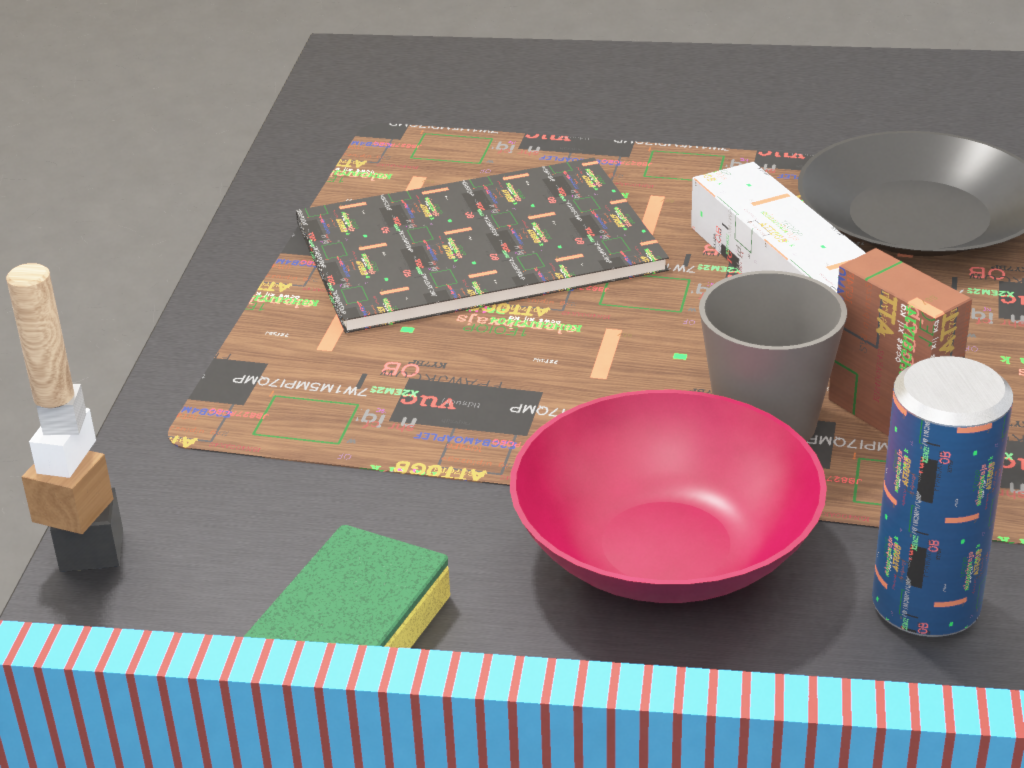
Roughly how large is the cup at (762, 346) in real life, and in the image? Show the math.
Actual size ≈ 7.2 cm
Endpoints: (702, 329), (832, 366)
Apparent size = √((832 - 702)² + (366 - 329)²) = 135 px
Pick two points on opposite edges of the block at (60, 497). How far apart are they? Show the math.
Actual size ≈ 4.2 cm
Endpoints: (28, 505), (110, 486)
Apparent size = √((110 - 28)² + (505 - 486)²) = 84 px
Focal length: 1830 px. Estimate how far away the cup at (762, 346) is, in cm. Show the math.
Depth = focal length · actual size / apparent size = 1830 · 7.2 / 135 = 97.6 cm
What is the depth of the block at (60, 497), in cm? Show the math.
Depth = focal length · actual size / apparent size = 1830 · 4.2 / 84 = 91.5 cm
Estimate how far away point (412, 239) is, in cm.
119.3
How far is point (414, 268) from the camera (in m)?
1.163
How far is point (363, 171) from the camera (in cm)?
129.4
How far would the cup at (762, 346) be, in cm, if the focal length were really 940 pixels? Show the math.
Depth = focal length · actual size / apparent size = 940 · 7.2 / 135 = 50.1 cm
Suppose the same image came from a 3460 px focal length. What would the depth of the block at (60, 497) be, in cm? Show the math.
Depth = focal length · actual size / apparent size = 3460 · 4.2 / 84 = 173.0 cm
